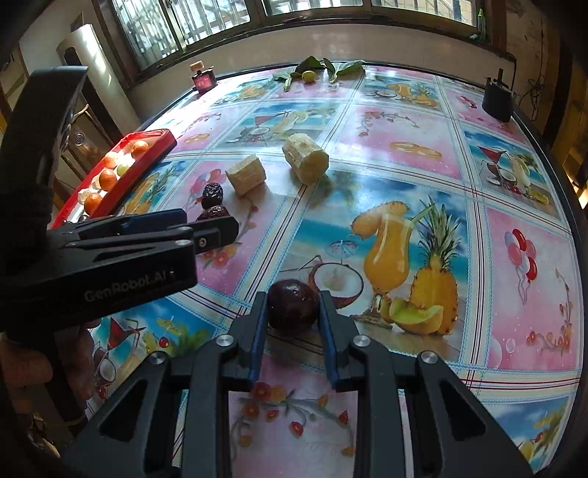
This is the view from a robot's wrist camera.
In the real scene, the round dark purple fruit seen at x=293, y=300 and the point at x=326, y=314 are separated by 0.019 metres, point to point.
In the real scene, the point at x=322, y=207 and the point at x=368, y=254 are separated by 0.051 metres, point to point.
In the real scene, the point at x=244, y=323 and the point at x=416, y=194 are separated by 0.153 metres, point to point.
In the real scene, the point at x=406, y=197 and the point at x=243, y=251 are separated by 0.131 metres, point to point.
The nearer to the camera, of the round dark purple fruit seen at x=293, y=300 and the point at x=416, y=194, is the round dark purple fruit seen at x=293, y=300.
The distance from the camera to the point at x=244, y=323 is 0.091 metres.
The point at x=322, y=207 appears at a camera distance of 0.167 metres.
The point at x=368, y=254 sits 0.139 metres from the camera.
